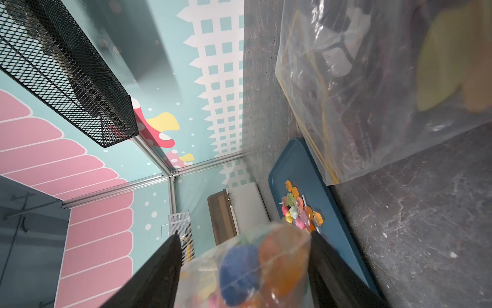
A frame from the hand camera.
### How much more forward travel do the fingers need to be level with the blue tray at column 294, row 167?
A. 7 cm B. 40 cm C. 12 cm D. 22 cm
D

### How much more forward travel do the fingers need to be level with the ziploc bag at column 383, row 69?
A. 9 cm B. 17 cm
A

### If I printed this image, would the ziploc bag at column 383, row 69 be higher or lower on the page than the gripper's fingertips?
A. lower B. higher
B

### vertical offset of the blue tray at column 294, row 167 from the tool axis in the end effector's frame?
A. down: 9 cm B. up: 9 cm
A

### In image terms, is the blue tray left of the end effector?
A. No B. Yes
A

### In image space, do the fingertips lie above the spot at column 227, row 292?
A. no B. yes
B

